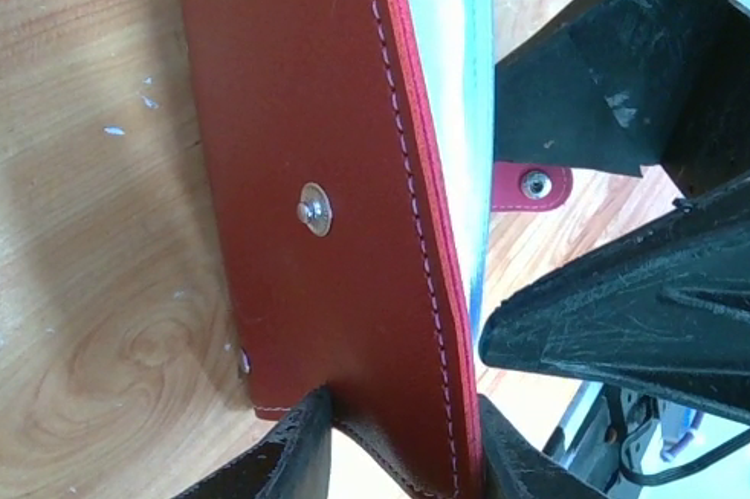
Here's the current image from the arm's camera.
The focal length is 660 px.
Q: How far do the fingertips need to slide left or right to match up with the red cover seen at (303,54)?
A: left 16 millimeters
Q: Advance the TCP 58 millimeters along its approach direction: would it remain short of the red cover seen at (303,54)?
(A) Yes
(B) No
A: (B) No
